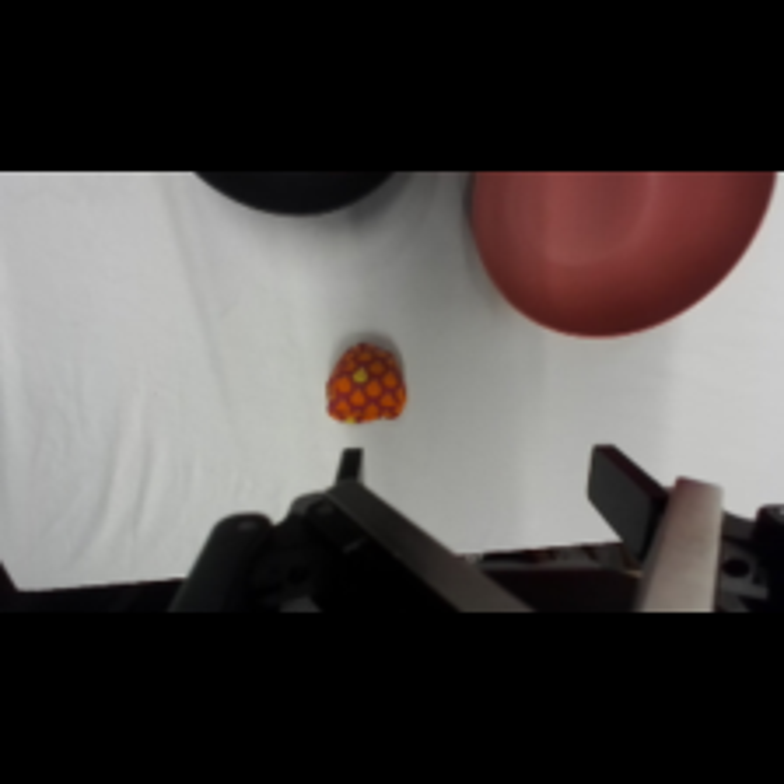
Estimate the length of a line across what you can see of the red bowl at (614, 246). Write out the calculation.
Real span ≈ 16.4 cm
Edge pixels: (481, 253), (743, 253)
Span in pixels = 743 − 481 = 262 px
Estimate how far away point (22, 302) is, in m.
0.35
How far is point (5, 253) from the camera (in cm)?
33.8
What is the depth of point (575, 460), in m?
0.39
